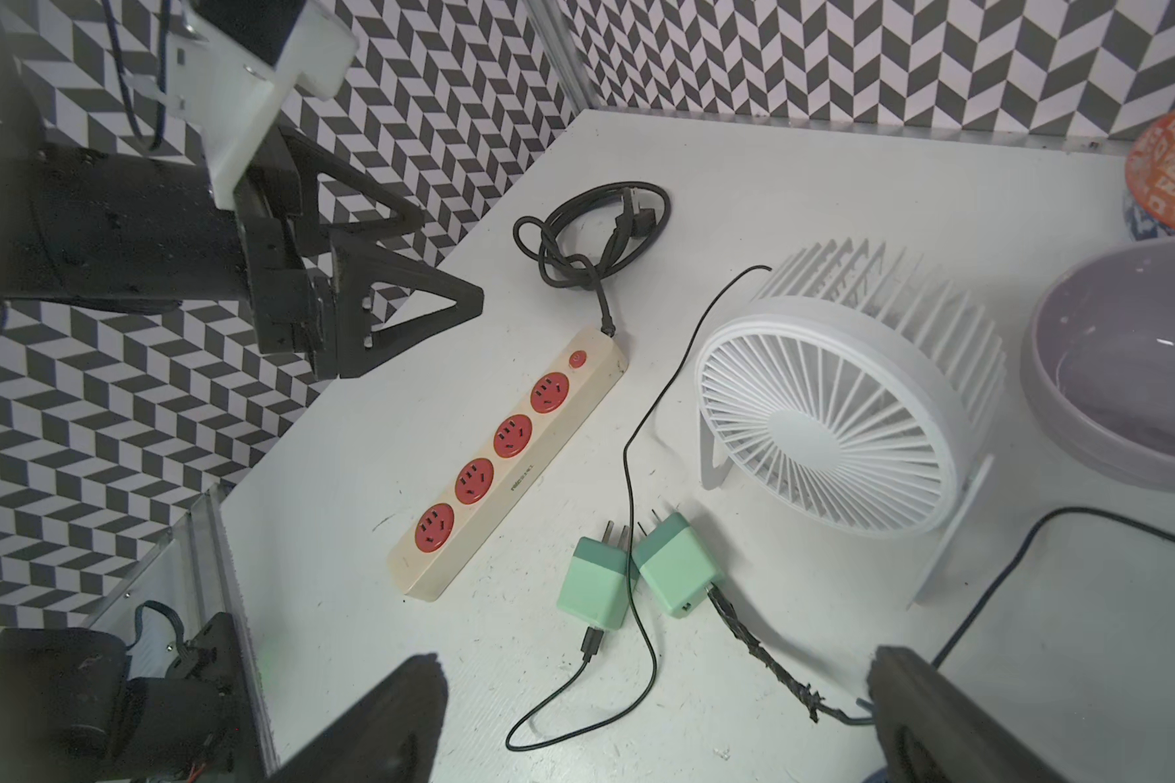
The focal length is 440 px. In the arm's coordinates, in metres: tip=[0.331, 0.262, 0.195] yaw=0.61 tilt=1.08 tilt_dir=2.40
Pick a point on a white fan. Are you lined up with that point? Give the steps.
White fan: pixel (828, 423)
Going straight down, the gripper lands at: (753, 701)
Gap right in the image ≈ 0.058 m
Gap up in the image ≈ 0.089 m
Image right, in the arm's axes = (cos(yaw), sin(yaw)) = (cos(0.61), sin(0.61)) = (0.820, 0.573)
Image up, in the arm's axes = (-sin(yaw), cos(yaw)) = (-0.573, 0.820)
Move = gap right × image right + gap up × image up = 0.058 × (0.820, 0.573) + 0.089 × (-0.573, 0.820) = (-0.003, 0.106) m
New position = tip + move = (0.331, 0.262) + (-0.003, 0.106) = (0.328, 0.368) m
Length of the move = √((-0.003)² + 0.106²) = 0.106 m
Lined up (within 0.02 m)? 0.106 ≥ 0.02, so no
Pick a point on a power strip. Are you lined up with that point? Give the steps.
Power strip: pixel (505, 460)
Going straight down, the gripper lands at: (753, 701)
Gap right in the image ≈ -0.170 m
Gap up in the image ≈ 0.152 m
Image right, in the arm's axes = (cos(yaw), sin(yaw)) = (cos(0.61), sin(0.61)) = (0.820, 0.573)
Image up, in the arm's axes = (-sin(yaw), cos(yaw)) = (-0.573, 0.820)
Move = gap right × image right + gap up × image up = -0.170 × (0.820, 0.573) + 0.152 × (-0.573, 0.820) = (-0.226, 0.027) m
New position = tip + move = (0.331, 0.262) + (-0.226, 0.027) = (0.105, 0.289) m
Length of the move = √((-0.226)² + 0.027²) = 0.228 m
Lined up (within 0.02 m)? 0.228 ≥ 0.02, so no
